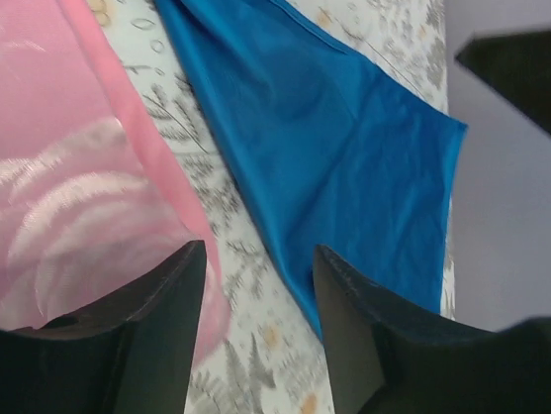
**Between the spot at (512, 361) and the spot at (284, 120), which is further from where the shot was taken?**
The spot at (284, 120).

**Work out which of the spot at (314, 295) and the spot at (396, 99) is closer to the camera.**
The spot at (314, 295).

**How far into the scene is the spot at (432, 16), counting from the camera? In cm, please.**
43.7 centimetres.

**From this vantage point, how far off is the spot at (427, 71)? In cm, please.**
43.5 centimetres.

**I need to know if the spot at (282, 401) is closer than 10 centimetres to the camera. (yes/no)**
No.

